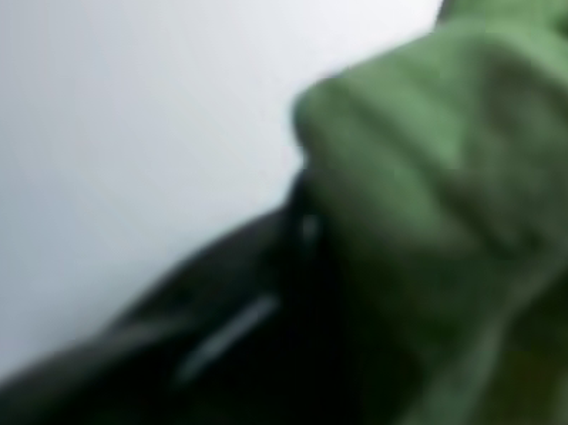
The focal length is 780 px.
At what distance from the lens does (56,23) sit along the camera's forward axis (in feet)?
0.488

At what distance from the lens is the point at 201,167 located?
5.86 inches

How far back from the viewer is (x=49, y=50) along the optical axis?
0.486ft

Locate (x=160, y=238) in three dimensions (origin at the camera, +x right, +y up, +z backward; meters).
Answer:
(-0.020, -0.005, -0.147)

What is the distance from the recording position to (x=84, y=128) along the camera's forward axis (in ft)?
0.484

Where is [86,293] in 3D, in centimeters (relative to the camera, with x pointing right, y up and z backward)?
(-3.1, -1.4, -14.5)

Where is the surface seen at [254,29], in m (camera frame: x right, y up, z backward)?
(-0.004, 0.033, -0.151)

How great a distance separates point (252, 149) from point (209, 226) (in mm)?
16

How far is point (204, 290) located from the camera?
8.9 cm

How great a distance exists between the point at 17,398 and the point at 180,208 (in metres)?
0.076

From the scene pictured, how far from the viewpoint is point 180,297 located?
0.089 metres

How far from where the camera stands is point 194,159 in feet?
0.487

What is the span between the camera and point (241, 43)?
0.151m

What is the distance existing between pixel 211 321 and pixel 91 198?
0.068m

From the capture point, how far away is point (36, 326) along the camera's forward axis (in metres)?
0.145
